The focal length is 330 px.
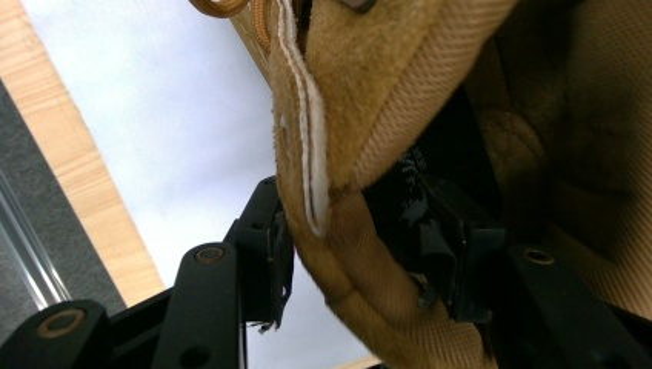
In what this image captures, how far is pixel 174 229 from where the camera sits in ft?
0.71

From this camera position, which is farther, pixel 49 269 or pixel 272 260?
pixel 49 269

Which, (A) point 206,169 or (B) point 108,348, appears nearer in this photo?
(B) point 108,348

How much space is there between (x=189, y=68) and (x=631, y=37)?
19.4cm

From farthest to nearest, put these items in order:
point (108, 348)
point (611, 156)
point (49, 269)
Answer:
point (49, 269) > point (611, 156) > point (108, 348)

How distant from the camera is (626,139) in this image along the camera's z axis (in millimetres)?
78

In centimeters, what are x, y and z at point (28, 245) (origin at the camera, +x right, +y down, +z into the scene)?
(-80.7, 16.4, 89.7)

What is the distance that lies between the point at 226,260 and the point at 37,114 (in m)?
0.24

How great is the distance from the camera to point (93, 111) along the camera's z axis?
0.20m

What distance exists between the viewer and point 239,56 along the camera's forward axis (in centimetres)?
19.4

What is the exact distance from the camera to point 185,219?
21.5 cm

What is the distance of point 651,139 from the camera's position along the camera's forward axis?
72mm

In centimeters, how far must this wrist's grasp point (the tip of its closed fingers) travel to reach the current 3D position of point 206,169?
12.7

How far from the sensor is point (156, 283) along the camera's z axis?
0.784 ft

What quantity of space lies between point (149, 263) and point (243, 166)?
0.10 m

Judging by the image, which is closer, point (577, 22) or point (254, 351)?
point (577, 22)

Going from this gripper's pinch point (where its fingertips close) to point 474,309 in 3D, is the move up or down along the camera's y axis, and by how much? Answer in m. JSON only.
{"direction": "down", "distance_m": 0.022}

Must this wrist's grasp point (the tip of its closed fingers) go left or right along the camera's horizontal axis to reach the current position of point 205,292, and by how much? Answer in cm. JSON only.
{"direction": "left", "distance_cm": 3.1}

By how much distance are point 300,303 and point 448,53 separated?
210 mm

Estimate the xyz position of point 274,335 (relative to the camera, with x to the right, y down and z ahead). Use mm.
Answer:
(-36, 106, 234)

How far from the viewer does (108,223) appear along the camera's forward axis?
23.3 cm

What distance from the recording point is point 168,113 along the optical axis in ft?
0.66

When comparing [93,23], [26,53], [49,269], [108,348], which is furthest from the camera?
[49,269]

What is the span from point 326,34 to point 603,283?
7.9 cm

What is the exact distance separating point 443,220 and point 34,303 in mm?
1246

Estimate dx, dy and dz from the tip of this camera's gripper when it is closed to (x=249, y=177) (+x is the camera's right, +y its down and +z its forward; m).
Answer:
(-0.057, -0.012, 0.094)

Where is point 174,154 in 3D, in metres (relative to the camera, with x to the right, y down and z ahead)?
(-0.094, -0.019, 0.206)
